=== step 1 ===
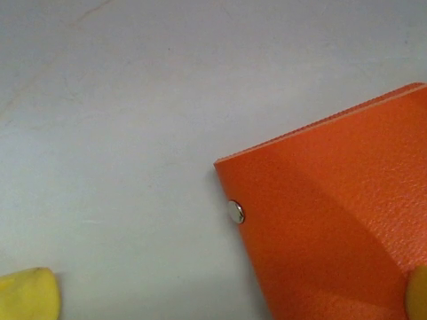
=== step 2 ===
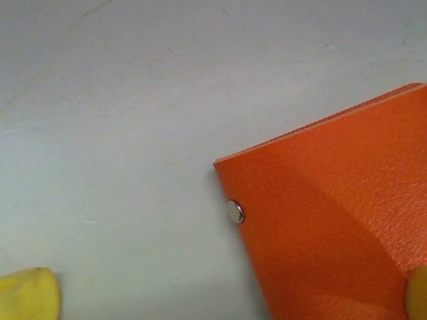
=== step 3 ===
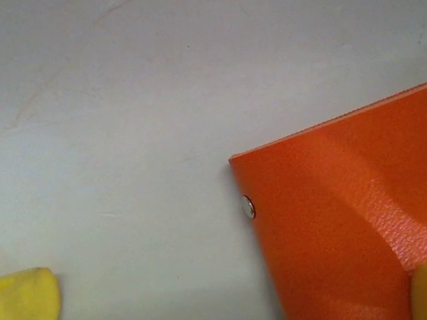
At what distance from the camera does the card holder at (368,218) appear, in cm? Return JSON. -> {"estimate_cm": 8.8}
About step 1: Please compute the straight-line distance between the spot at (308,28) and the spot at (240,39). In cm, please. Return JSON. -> {"estimate_cm": 2.0}
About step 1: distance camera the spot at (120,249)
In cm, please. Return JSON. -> {"estimate_cm": 9.8}
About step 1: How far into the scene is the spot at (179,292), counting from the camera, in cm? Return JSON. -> {"estimate_cm": 9.9}
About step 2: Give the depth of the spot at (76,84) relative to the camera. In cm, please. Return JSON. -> {"estimate_cm": 9.6}
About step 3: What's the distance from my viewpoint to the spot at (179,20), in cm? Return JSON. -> {"estimate_cm": 10.1}
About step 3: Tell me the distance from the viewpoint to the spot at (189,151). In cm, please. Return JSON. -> {"estimate_cm": 10.1}
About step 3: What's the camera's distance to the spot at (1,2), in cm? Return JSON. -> {"estimate_cm": 9.8}
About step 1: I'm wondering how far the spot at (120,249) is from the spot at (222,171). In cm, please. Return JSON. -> {"estimate_cm": 3.7}
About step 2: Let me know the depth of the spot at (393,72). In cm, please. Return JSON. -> {"estimate_cm": 10.1}
